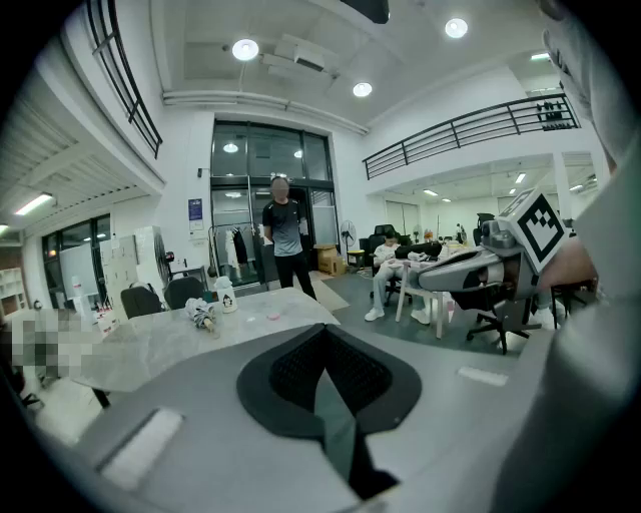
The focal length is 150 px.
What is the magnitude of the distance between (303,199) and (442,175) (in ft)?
12.824

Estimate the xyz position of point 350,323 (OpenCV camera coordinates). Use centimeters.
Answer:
(32.0, 83.7, 167.1)

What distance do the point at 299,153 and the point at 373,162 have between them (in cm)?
248.6

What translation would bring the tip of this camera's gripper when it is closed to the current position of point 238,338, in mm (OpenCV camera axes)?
(-316, 262, 358)

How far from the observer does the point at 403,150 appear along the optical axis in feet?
11.839

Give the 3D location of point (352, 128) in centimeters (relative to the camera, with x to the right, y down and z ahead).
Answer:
(101.5, -432.9, 435.0)

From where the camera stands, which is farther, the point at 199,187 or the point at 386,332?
the point at 199,187

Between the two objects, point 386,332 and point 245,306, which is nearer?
point 245,306

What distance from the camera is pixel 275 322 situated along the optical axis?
0.581m

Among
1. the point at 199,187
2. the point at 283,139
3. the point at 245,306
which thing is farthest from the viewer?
the point at 283,139

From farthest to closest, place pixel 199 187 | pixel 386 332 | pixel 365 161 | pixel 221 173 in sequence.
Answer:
pixel 365 161 > pixel 221 173 > pixel 199 187 > pixel 386 332

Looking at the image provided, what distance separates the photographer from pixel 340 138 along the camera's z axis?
4356 millimetres

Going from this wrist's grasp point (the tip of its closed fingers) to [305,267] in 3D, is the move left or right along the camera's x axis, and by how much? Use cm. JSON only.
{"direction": "left", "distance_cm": 21.3}

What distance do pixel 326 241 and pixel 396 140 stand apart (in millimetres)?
3858

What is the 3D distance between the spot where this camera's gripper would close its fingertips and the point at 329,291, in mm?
2740

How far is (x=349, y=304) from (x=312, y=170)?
13.276 ft

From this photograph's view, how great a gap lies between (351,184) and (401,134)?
2228mm

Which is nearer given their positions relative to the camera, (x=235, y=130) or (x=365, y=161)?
(x=235, y=130)

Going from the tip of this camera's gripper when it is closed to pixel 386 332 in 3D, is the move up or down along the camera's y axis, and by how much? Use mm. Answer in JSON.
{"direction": "down", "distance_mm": 780}

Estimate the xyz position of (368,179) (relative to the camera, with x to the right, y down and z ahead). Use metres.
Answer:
(1.605, -2.589, 4.950)

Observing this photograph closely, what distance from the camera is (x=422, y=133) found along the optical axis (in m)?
2.963

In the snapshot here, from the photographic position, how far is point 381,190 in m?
4.685

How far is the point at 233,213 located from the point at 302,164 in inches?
96.89

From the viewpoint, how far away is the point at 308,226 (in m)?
4.333

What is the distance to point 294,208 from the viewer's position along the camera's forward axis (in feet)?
5.695

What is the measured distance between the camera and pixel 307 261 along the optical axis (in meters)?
4.357

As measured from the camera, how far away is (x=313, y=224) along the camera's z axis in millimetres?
4348
